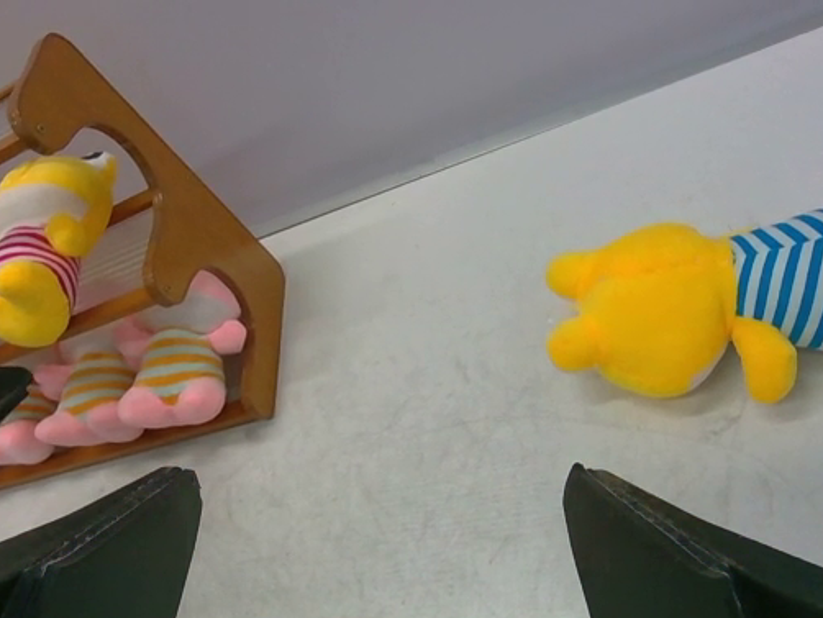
depth of the blue-striped shirt seen at (802, 269)
Use centimetres. Answer: 36.5
depth of the yellow toy seen at (664, 295)
Use centimetres. Answer: 40.1
Which way should I jog the tool to line it up with the yellow toy seen at (664, 295), left or right? Answer: right
Must the jaws be moved left so they line up with the blue-striped shirt seen at (802, 269)? Return a boolean. Answer: false
